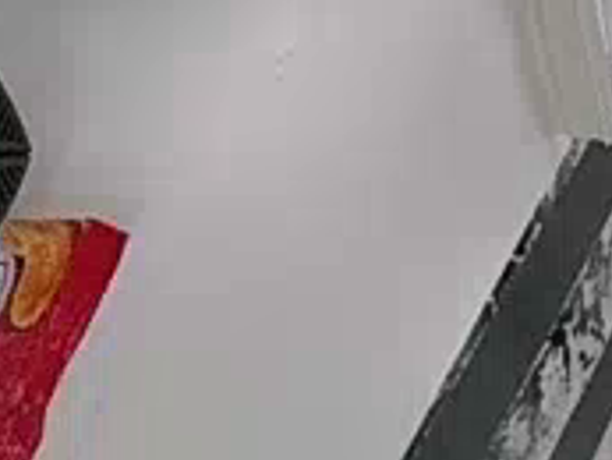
1. Is the surface at (231, 235) less than 210 mm away from where the picture was taken? Reply YES or NO.
NO
2. I want to know how far the surface at (327, 150) is from the camera. Reply in plain English.
About 340 mm from the camera.
3. what is distance between the surface at (68, 153) and the surface at (351, 447)
Reply in plain English.
Best guess: 234 mm.
